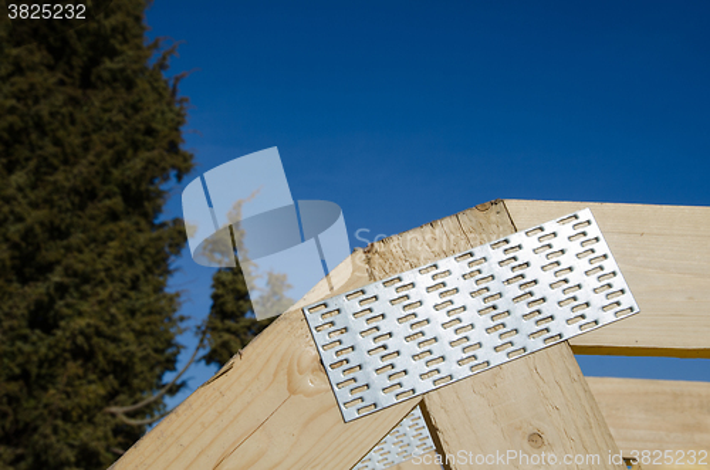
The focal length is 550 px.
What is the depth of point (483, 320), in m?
0.354
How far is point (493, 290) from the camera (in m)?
0.357
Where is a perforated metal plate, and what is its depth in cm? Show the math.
Position in the image: (469, 314)
Edge pixels: (324, 365), (614, 260)
Size in the image = sqrt((614 - 324)^2 + (365 - 260)^2) = 308 px
True size ≈ 20.0 cm
Distance = focal length * true size / size in the image = 550 * 20.0 / 308 = 35.7 cm
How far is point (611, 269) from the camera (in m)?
0.366
